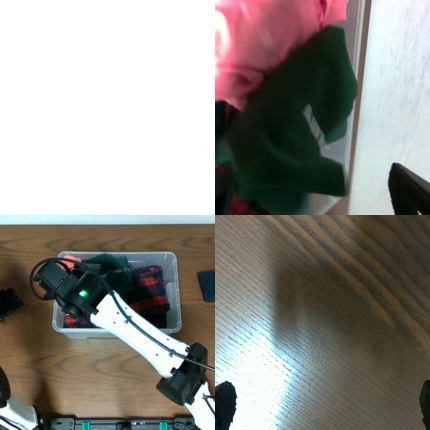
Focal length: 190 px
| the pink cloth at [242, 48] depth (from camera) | 15.3 cm |
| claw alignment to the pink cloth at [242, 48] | left 5.5 cm; up 4.9 cm |
